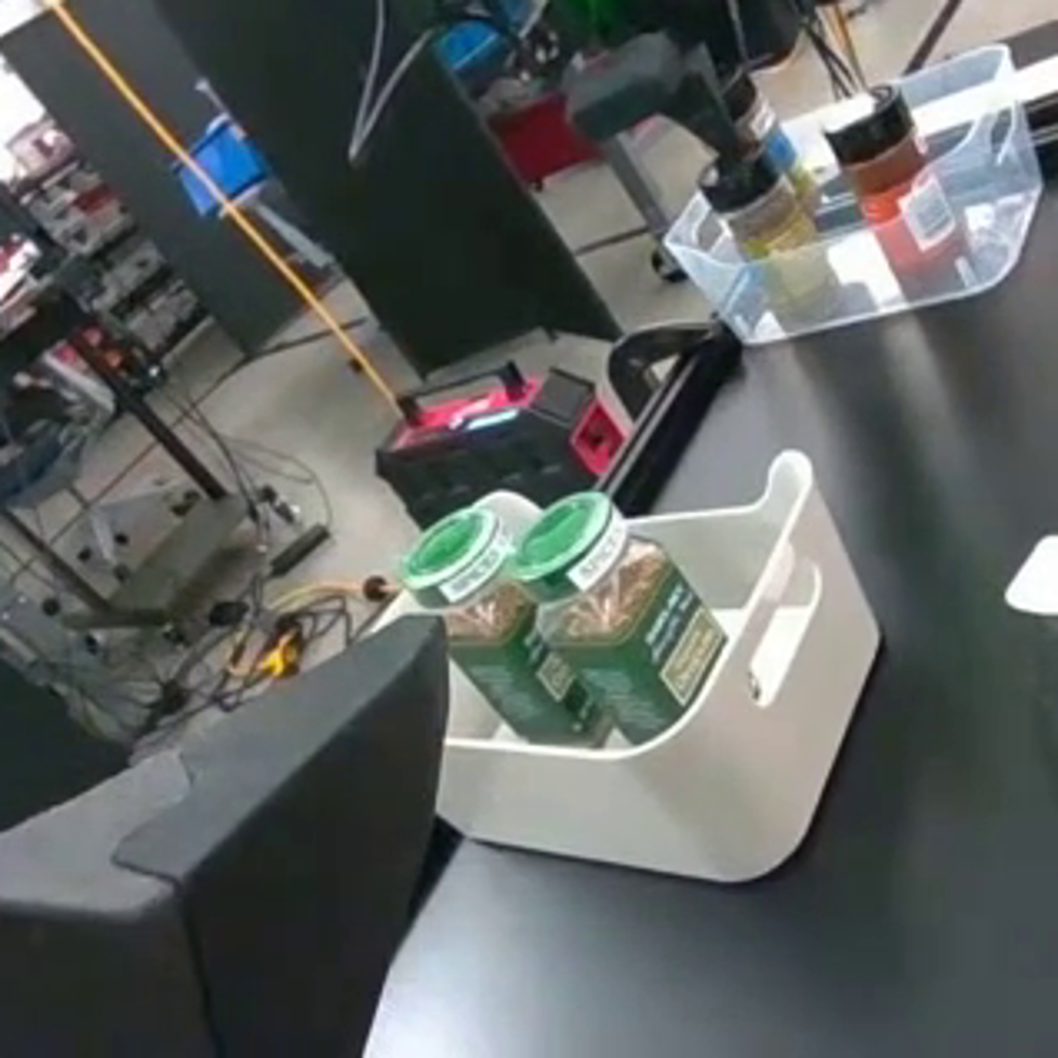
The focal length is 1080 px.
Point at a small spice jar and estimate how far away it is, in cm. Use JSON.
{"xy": [876, 141], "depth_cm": 55.7}
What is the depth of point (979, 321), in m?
0.556
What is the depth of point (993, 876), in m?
0.319
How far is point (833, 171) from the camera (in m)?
0.590
